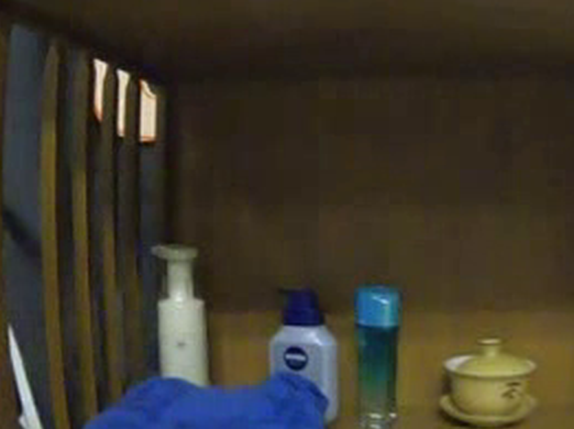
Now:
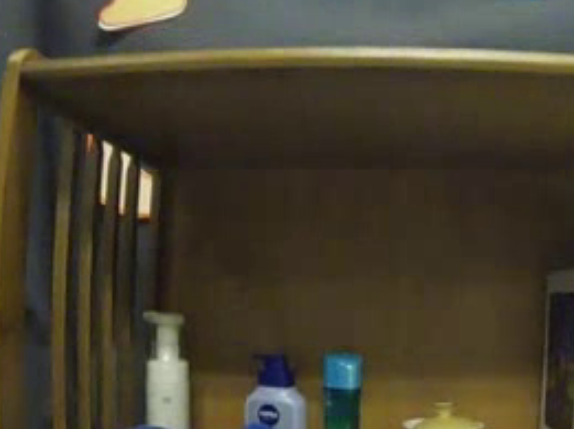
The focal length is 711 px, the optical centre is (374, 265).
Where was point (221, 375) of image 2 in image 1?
[241, 312]
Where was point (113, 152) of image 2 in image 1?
[106, 70]
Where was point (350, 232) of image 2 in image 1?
[381, 151]
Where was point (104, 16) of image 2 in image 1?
out of view
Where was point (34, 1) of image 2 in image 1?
out of view
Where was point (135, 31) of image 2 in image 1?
out of view
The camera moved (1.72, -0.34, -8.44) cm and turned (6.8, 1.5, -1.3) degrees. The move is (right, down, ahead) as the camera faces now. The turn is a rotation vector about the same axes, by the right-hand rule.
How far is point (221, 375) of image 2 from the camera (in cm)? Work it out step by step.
Match in image 1: (241, 312)
Lens distortion: too large to triangulate
Depth by eye ~ 82.3 cm
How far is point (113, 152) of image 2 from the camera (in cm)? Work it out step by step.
Match in image 1: (106, 70)
Lens distortion: too large to triangulate
Depth by eye ~ 68.0 cm
